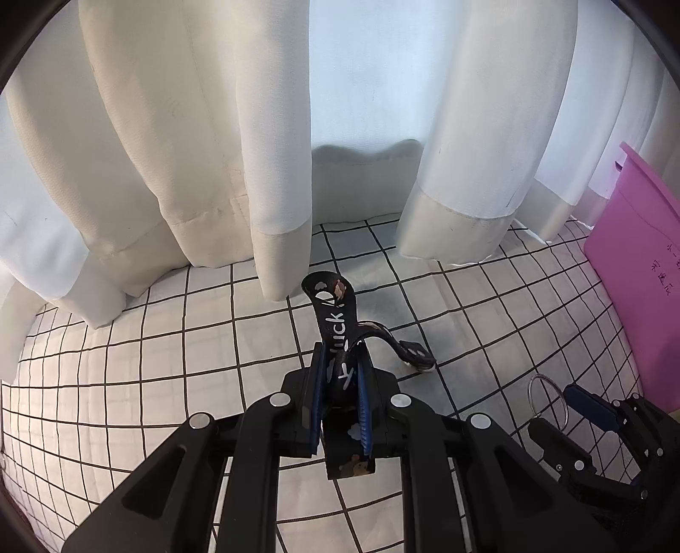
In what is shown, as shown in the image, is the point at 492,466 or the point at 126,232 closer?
the point at 492,466

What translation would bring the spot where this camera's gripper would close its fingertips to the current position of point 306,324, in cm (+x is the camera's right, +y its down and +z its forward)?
(-2.6, -0.5, 6.5)

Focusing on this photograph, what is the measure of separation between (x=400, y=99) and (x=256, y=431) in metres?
0.229

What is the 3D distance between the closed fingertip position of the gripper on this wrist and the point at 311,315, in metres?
0.074

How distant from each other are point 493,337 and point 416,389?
0.279 feet

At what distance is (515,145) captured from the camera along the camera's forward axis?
0.123 metres

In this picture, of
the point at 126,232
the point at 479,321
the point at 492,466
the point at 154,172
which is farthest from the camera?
the point at 479,321

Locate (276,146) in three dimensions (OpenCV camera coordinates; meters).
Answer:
(-0.031, -0.066, 0.109)

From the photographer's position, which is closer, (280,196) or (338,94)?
(280,196)

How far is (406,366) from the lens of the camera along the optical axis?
0.178 metres

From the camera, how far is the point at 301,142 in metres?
0.117

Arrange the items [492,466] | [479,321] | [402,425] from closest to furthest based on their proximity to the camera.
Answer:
1. [492,466]
2. [402,425]
3. [479,321]

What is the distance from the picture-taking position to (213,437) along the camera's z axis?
0.060 m

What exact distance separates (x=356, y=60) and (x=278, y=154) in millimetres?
106

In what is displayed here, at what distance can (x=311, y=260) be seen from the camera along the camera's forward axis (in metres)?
0.232

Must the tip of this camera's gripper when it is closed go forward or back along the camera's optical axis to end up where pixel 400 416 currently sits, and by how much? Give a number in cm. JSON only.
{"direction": "back", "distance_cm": 6.2}

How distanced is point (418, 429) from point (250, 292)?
18.1cm

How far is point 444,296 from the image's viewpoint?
21.4 centimetres

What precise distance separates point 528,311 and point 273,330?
23.5cm

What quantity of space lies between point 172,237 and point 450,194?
223mm

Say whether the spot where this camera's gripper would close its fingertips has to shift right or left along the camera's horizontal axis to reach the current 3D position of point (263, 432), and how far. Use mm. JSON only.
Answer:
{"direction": "left", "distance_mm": 20}

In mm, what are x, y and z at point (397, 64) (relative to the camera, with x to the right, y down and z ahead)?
(42, -166, 141)

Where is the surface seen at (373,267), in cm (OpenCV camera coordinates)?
(2.8, -1.5, 22.9)

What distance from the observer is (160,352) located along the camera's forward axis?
17.3 centimetres

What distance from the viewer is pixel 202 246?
197mm

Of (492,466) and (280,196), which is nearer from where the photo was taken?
(492,466)

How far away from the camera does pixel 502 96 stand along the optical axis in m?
0.100
